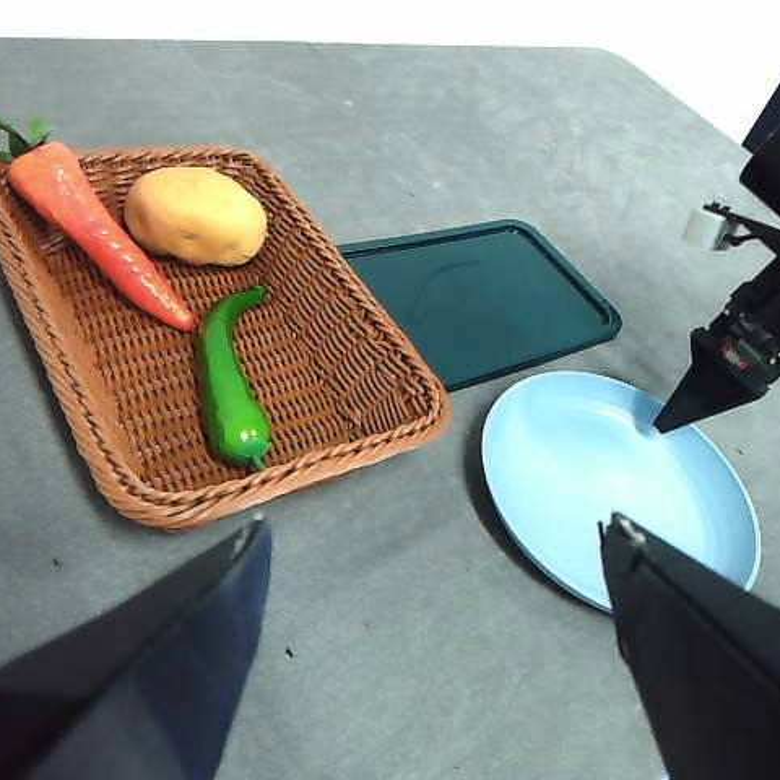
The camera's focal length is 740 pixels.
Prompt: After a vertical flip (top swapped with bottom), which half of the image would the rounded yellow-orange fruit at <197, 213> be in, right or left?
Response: Left

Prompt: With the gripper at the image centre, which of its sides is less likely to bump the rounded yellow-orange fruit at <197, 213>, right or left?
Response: Right

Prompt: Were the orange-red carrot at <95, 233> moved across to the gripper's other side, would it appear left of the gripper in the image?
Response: No

